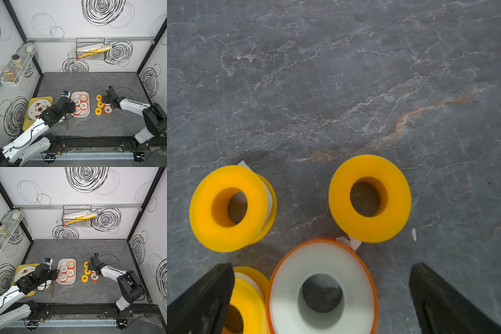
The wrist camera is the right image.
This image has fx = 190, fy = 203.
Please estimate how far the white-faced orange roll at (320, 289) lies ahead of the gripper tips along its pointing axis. 27 millimetres
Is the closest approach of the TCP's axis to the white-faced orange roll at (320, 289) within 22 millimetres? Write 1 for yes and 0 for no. 0
